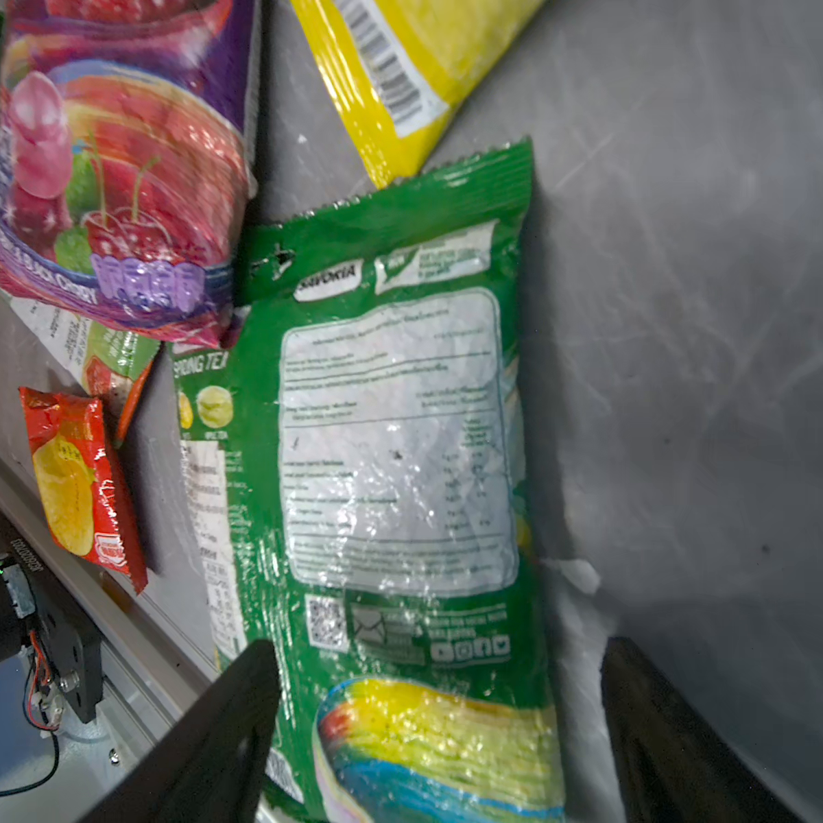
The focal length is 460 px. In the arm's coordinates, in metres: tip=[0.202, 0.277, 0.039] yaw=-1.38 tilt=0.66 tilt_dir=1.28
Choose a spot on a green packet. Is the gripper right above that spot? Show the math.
Green packet: pixel (351, 424)
Where the gripper would land: (451, 642)
Error right in the image ~ -0.028 m
Error up in the image ~ 0.041 m
Image right, in the arm's axes = (cos(yaw), sin(yaw)) = (cos(-1.38), sin(-1.38)) = (0.190, -0.982)
Image up, in the arm's axes = (-sin(yaw), cos(yaw)) = (0.982, 0.190)
Move = error right * image right + error up * image up = -0.028 * (0.190, -0.982) + 0.041 * (0.982, 0.190) = (0.035, 0.035) m
New position = tip + move = (0.202, 0.277) + (0.035, 0.035) = (0.237, 0.312) m
Length of the move = sqrt(0.035**2 + 0.035**2) = 0.049 m
Lined up (within 0.02 m)? 0.049 >= 0.02, so no
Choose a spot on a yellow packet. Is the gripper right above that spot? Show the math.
Yellow packet: pixel (406, 55)
Where the gripper would land: (451, 642)
Error right in the image ~ -0.017 m
Error up in the image ~ 0.114 m
Image right, in the arm's axes = (cos(yaw), sin(yaw)) = (cos(-1.38), sin(-1.38)) = (0.190, -0.982)
Image up, in the arm's axes = (-sin(yaw), cos(yaw)) = (0.982, 0.190)
Move = error right * image right + error up * image up = -0.017 * (0.190, -0.982) + 0.114 * (0.982, 0.190) = (0.109, 0.038) m
New position = tip + move = (0.202, 0.277) + (0.109, 0.038) = (0.311, 0.315) m
Length of the move = sqrt(0.109**2 + 0.038**2) = 0.115 m
Lined up (within 0.02 m)? 0.115 >= 0.02, so no
